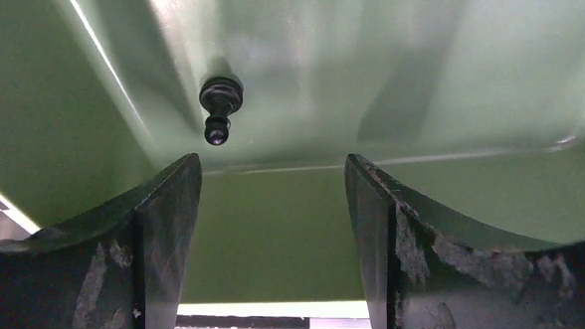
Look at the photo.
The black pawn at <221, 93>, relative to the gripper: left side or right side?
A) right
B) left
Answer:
B
